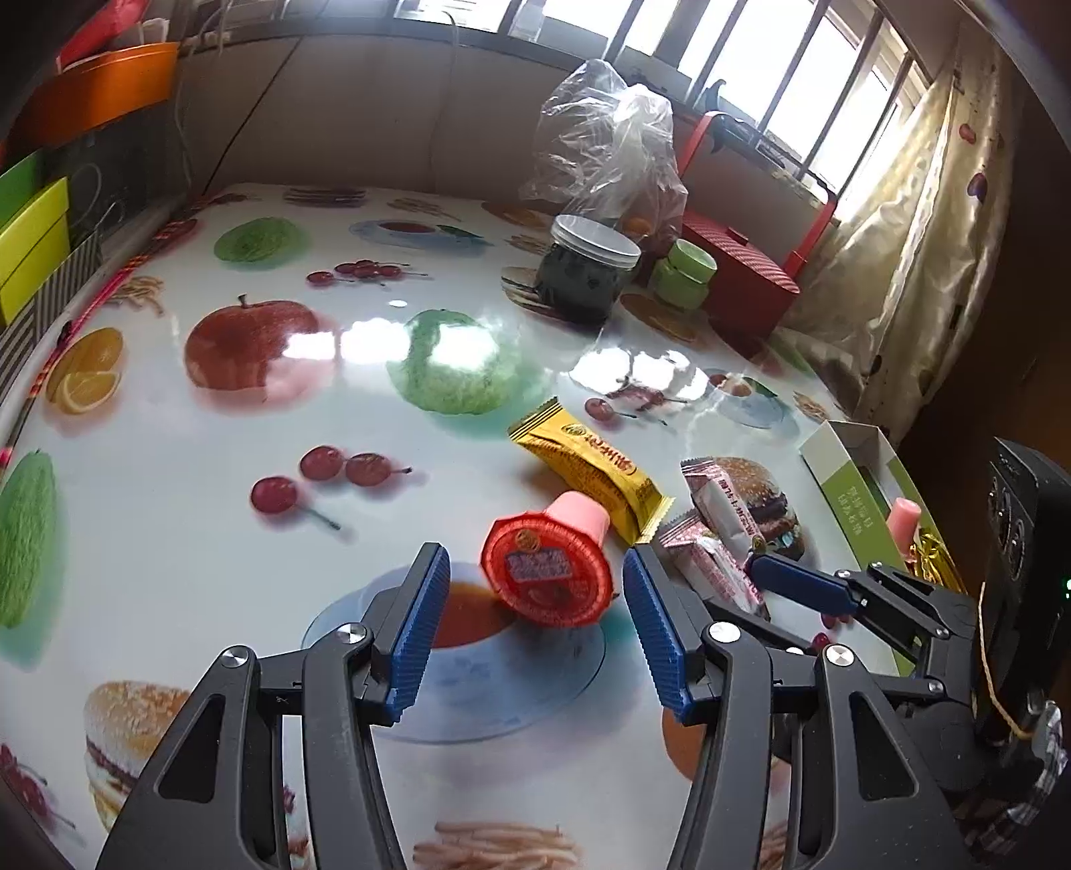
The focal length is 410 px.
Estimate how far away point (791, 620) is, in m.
0.179
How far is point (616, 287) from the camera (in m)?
0.300
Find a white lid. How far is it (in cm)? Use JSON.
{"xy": [593, 239], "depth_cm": 26.5}
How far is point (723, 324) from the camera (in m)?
0.411
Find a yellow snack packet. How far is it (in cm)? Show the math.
Pixel: (593, 466)
Endpoints: (530, 413), (657, 527)
Apparent size = √((657 − 530)² + (527 − 413)²) = 171 px
Actual size ≈ 8.0 cm
Depth = focal length × actual size / apparent size = 410 × 8.0 / 171 = 19.2 cm
